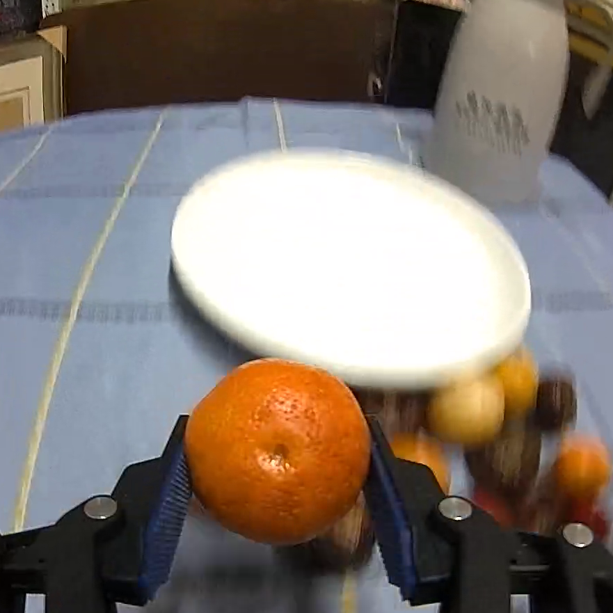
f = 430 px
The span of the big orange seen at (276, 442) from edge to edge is 0.04m.
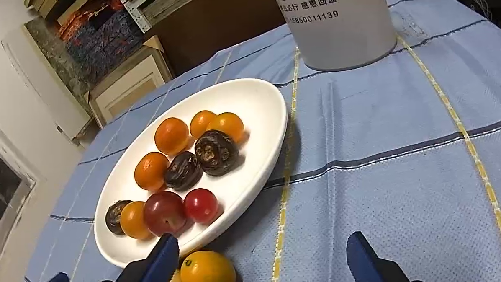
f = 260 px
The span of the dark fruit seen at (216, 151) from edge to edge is 0.04m.
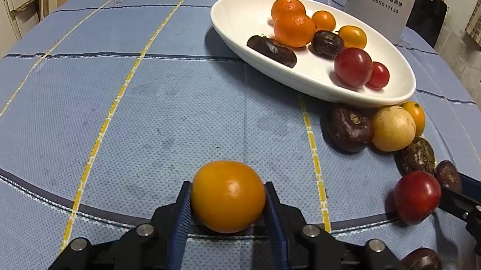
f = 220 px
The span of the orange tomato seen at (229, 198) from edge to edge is 0.04m.
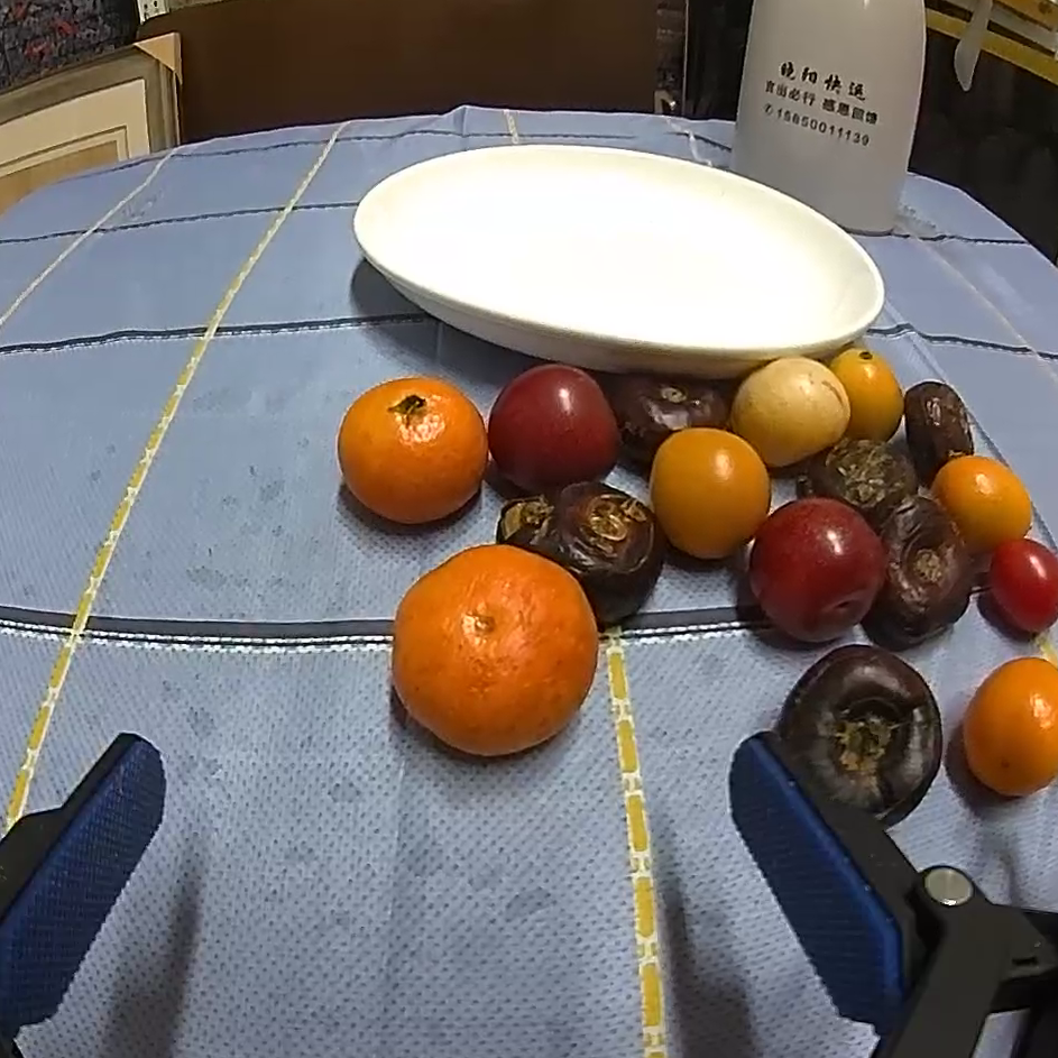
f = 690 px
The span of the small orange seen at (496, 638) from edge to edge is 0.04m.
